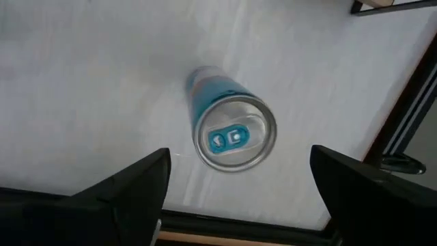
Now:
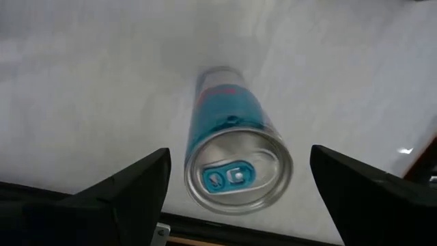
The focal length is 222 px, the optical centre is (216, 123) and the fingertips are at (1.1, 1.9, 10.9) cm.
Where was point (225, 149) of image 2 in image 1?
[225, 114]
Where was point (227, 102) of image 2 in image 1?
[221, 84]
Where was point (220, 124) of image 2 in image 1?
[220, 95]
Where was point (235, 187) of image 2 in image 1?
[234, 147]
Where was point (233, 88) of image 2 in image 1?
[223, 77]
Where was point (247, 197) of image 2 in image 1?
[243, 156]
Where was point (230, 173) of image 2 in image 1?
[230, 135]
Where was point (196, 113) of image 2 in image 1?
[194, 98]
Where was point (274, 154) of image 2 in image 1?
[262, 118]
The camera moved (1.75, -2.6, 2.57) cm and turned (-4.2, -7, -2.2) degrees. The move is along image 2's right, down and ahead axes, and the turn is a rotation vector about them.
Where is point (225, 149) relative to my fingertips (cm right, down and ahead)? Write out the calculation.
Match in image 1: (225, 114)
Lens distortion: small
Corrected for the turn = (225, 114) rotated by (4.2, 7, 2.2) degrees = (253, 98)
Parallax in y = 98 - 149 = -51 px
Pixels from centre = 98 - 123 = -25 px
Depth = (focal length × move down - pixels from centre × move ahead) / parallax = (222 × (-2.6) - (-25) × 2.57) / (-51) = (-577.2 - (-64.25)) / (-51) = -512.95 / (-51) = 10.1 cm
Right of the camera = (x - centre x) × depth / focal length = (225 - 216) × 10.1 / 222 = 0.4 cm
Down from the camera = (y - centre y) × depth / focal length = (149 - 123) × 10.1 / 222 = 1.2 cm
From the fingertips = (right, down, depth) - fingertips = (0.4, 1.2, 10.1) - (1.1, 1.9, 10.9) = (-0.7, -0.7, -0.8) cm
If I closed now, would that point be between the fingertips? yes
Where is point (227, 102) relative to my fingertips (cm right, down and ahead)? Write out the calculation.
Match in image 1: (221, 84)
Lens distortion: small
Corrected for the turn = (221, 84) rotated by (4.2, 7, 2.2) degrees = (251, 67)
Parallax in y = 67 - 102 = -35 px
Pixels from centre = 67 - 123 = -56 px
Depth = (focal length × move down - pixels from centre × move ahead) / parallax = (222 × (-2.6) - (-56) × 2.57) / (-35) = (-577.2 - (-143.92)) / (-35) = -433.28 / (-35) = 12.4 cm
Right of the camera = (x - centre x) × depth / focal length = (227 - 216) × 12.4 / 222 = 0.6 cm
Down from the camera = (y - centre y) × depth / focal length = (102 - 123) × 12.4 / 222 = -1.2 cm
From the fingertips = (right, down, depth) - fingertips = (0.6, -1.2, 12.4) - (1.1, 1.9, 10.9) = (-0.5, -3.1, 1.5) cm
If I closed now, would that point be between the fingertips? no
